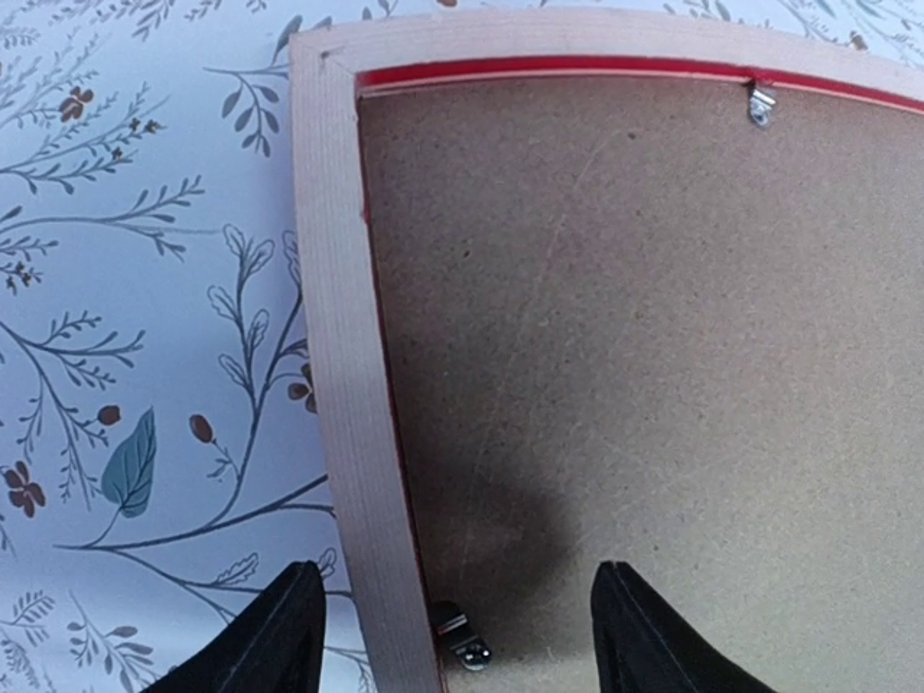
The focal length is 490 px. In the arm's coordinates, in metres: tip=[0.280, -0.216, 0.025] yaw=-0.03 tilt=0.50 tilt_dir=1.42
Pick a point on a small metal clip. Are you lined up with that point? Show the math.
Small metal clip: at (451, 624)
Spot straight below the gripper: (453, 552)
Offset right in the picture ≈ 0.000 m
Offset up in the picture ≈ -0.021 m
Picture right, in the arm's axes = (cos(yaw), sin(yaw)) = (cos(-0.03), sin(-0.03)) = (1.000, -0.030)
Picture up, in the arm's axes = (-sin(yaw), cos(yaw)) = (0.030, 1.000)
Move = offset right · picture right + offset up · picture up = 0.000 · (1.000, -0.030) + (-0.021) · (0.030, 1.000) = (-0.001, -0.021) m
Goal = tip + move = (0.280, -0.216) + (-0.001, -0.021) = (0.279, -0.237) m
Length of the move = √((-0.001)² + (-0.021)²) = 0.021 m
Lined up (within 0.02 m)? 0.021 ≥ 0.02, so no
